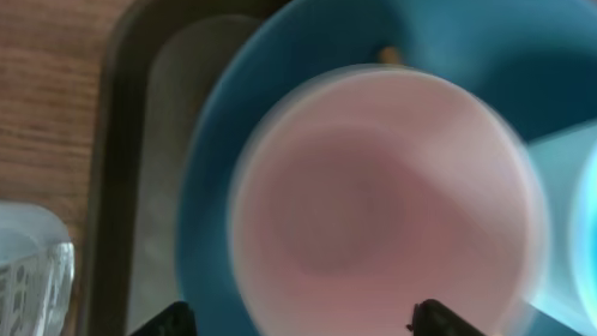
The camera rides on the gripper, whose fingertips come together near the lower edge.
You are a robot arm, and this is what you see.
- How far ahead of the fingertips, along the gripper's axis, is the blue plate at (492, 27) (millimetres)?
- about 101 millimeters
- how far is the blue plate at (492, 27) off the gripper centerline, left or right (millimetres)?
- 79 millimeters right
- in the cam frame, jaws up or down toward the blue plate at (492, 27)
- up
